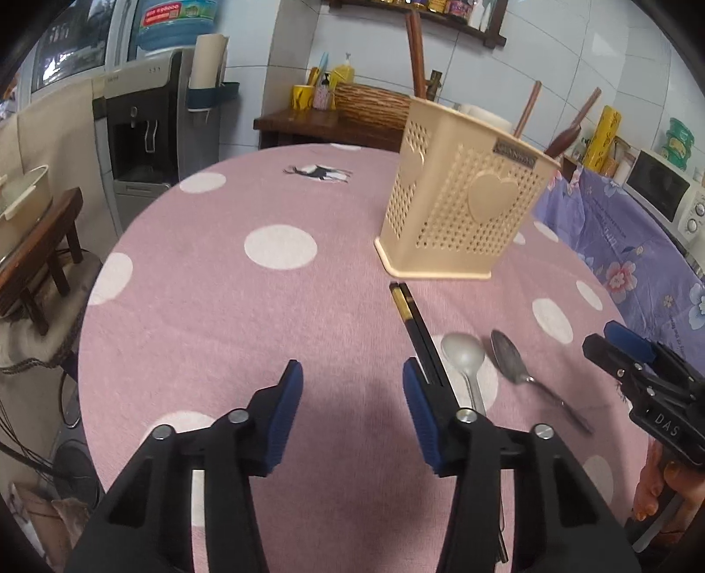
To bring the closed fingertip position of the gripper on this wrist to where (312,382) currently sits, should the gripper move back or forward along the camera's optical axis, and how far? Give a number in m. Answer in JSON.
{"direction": "forward", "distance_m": 0.032}

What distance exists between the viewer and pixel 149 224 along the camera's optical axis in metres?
0.23

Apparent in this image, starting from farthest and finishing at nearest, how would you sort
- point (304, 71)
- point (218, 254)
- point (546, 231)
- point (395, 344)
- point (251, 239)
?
1. point (304, 71)
2. point (546, 231)
3. point (251, 239)
4. point (218, 254)
5. point (395, 344)

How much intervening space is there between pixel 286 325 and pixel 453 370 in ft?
0.42

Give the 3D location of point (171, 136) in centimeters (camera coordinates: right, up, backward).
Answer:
(-50.4, 44.1, -52.5)

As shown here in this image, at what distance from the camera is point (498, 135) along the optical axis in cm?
15.1

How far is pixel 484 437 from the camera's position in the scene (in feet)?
0.21

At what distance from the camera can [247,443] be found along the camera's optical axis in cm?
6.7

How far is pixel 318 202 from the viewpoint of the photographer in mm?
323

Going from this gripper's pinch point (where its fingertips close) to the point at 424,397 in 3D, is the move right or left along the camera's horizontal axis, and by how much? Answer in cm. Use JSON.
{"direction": "right", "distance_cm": 2.5}

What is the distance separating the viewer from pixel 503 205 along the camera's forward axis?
20.3 centimetres

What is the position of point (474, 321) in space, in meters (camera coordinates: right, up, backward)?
(0.111, -0.023, -0.229)

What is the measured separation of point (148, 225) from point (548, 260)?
579 mm

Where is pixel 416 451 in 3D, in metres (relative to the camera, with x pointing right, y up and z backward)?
(0.038, -0.094, -0.142)

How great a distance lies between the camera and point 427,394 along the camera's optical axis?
90 millimetres

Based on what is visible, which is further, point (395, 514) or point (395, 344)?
point (395, 344)

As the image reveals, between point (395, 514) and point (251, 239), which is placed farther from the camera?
point (251, 239)

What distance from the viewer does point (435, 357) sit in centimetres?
18.7

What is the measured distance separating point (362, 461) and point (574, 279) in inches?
18.10

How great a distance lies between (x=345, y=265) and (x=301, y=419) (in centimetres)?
14.4

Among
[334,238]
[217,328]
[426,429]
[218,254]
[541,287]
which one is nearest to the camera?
[426,429]

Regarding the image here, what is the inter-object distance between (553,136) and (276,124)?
124.2 centimetres

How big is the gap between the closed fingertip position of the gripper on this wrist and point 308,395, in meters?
0.04

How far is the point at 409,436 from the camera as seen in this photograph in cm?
14.8

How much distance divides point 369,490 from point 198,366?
0.419 ft

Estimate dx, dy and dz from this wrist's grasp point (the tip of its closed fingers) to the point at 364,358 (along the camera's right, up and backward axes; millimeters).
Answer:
(8, -8, -52)
